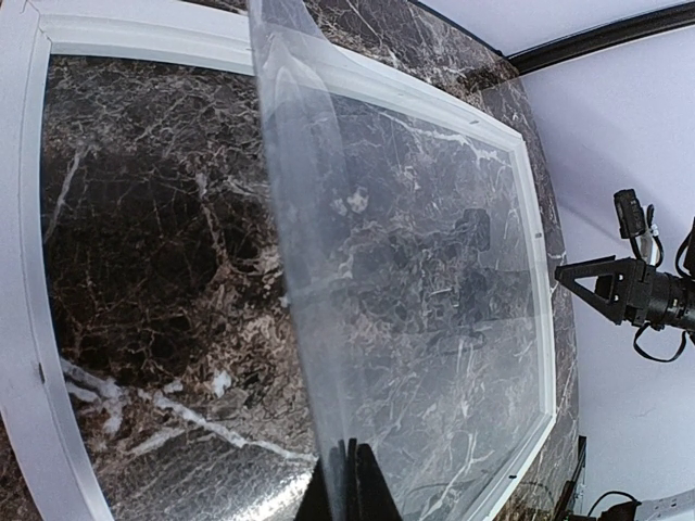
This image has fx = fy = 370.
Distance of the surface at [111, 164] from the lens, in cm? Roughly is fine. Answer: Close to 11 cm.
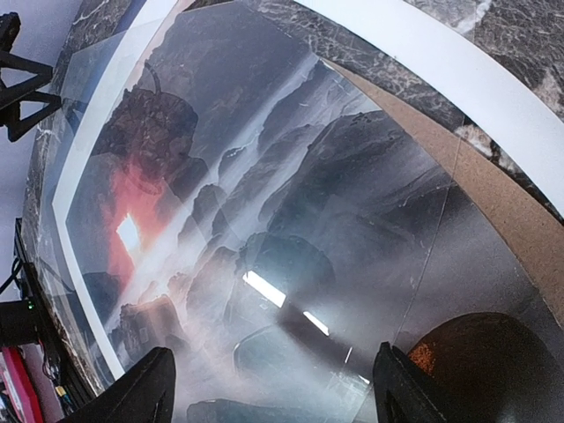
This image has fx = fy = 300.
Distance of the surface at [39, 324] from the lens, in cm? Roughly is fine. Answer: Close to 29 cm.
